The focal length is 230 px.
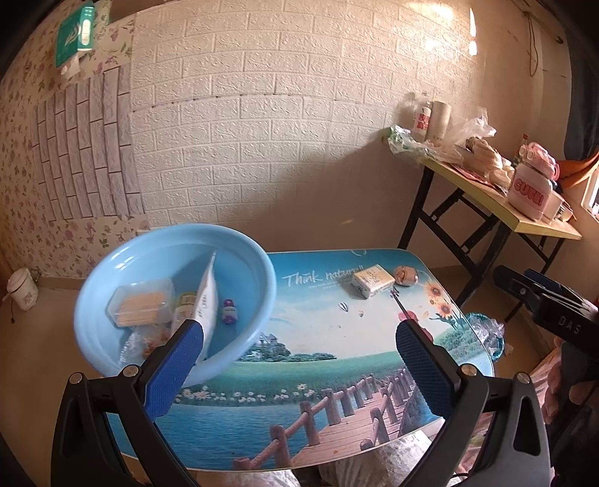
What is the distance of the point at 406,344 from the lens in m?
0.09

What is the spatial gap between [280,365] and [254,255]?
0.460ft

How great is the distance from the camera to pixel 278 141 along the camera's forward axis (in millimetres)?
688

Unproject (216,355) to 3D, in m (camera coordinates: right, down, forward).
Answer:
(-0.066, 0.082, 0.164)

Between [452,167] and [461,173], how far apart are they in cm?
4.6

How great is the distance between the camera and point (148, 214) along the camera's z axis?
75.0 centimetres

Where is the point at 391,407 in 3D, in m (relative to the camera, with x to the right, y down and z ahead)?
(0.110, 0.182, 0.214)

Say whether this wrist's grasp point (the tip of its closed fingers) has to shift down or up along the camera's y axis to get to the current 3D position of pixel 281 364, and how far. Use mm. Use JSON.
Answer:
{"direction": "down", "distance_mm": 100}

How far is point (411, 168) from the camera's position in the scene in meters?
0.81

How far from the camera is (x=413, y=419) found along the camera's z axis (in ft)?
0.65

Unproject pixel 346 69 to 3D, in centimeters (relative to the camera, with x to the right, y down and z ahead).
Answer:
(15.1, -59.2, 55.1)

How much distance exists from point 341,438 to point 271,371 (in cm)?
11.7

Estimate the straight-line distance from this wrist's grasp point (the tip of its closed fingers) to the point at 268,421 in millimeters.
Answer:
163

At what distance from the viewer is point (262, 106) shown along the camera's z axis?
605mm

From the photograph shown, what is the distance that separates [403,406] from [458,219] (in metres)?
1.14

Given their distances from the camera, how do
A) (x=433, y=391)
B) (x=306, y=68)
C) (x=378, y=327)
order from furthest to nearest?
(x=306, y=68)
(x=378, y=327)
(x=433, y=391)

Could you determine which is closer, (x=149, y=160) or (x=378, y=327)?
(x=378, y=327)

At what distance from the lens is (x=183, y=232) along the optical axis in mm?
318

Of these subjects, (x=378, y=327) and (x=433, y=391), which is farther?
(x=378, y=327)

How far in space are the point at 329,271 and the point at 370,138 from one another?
1.875 ft

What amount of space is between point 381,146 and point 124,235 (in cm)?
110.4

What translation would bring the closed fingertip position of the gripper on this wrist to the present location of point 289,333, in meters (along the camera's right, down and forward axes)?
(-0.012, 0.072, 0.169)

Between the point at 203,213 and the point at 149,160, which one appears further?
the point at 203,213

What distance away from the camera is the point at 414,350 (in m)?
0.08

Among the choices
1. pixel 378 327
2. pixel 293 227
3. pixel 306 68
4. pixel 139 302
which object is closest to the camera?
pixel 139 302

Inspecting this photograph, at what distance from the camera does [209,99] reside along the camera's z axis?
0.56m

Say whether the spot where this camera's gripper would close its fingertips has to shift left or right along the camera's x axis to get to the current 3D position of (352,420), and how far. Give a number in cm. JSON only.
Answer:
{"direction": "right", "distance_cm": 6.0}
